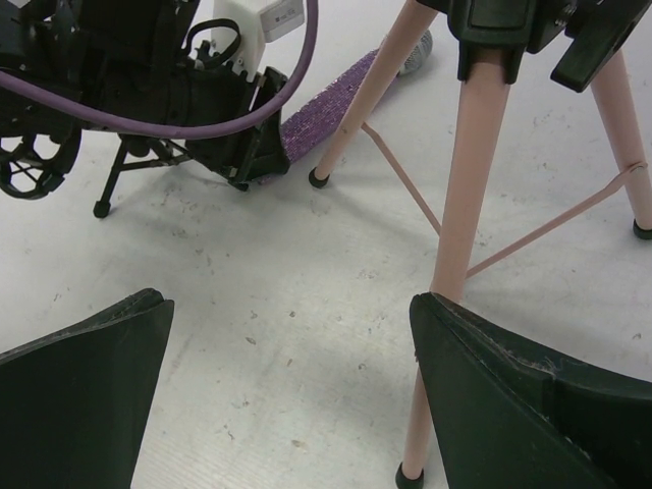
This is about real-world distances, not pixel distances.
the point at (x=444, y=101) distance from the point at (x=445, y=387) = 40.5 cm
the point at (x=31, y=320)–the point at (x=226, y=363) distance = 23.7 cm
dist the point at (x=494, y=385) to the point at (x=355, y=296) = 31.0 cm
camera range gap the point at (x=31, y=320) over the point at (x=25, y=381) = 38.6 cm
